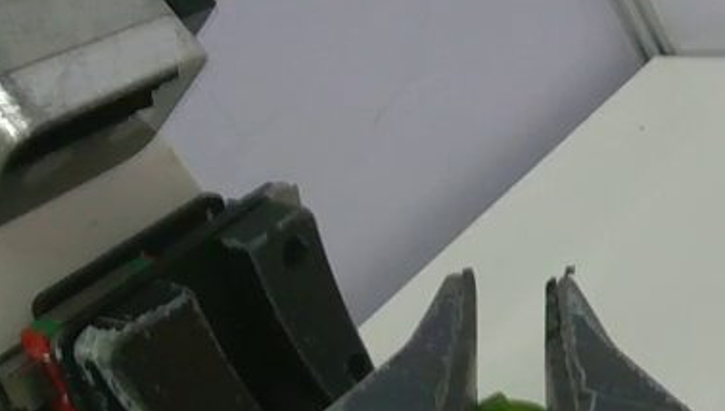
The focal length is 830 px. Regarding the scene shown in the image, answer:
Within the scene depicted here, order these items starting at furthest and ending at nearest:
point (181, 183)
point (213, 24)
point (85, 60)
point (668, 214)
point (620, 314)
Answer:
point (213, 24) → point (668, 214) → point (620, 314) → point (181, 183) → point (85, 60)

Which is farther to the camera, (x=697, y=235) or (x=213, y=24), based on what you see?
(x=213, y=24)

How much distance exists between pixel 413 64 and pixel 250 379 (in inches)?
26.93

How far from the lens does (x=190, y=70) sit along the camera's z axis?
159 millimetres

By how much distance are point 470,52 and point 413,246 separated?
0.21 meters

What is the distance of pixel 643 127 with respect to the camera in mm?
770

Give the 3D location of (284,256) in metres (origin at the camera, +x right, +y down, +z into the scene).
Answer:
(-0.017, 0.012, 0.196)

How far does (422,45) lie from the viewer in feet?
2.79

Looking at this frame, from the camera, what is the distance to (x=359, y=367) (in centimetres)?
20.3

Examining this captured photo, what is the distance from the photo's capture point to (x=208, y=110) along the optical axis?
783mm

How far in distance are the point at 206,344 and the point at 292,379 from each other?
0.03 metres

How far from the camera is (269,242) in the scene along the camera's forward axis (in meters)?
0.19

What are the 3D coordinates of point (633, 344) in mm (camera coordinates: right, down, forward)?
(188, 96, 551)

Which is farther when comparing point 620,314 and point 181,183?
point 620,314

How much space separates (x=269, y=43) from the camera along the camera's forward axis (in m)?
0.79

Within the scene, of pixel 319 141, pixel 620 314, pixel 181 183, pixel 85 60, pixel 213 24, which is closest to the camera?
pixel 85 60

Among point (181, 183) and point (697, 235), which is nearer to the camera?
point (181, 183)

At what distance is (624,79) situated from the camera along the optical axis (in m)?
0.95

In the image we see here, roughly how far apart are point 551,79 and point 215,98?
0.37m

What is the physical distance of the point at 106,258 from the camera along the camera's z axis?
0.604 ft

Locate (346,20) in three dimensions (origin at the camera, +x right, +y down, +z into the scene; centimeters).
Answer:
(-1.2, -17.9, 81.6)

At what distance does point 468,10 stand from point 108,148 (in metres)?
0.74

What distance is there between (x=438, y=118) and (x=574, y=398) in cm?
79.3
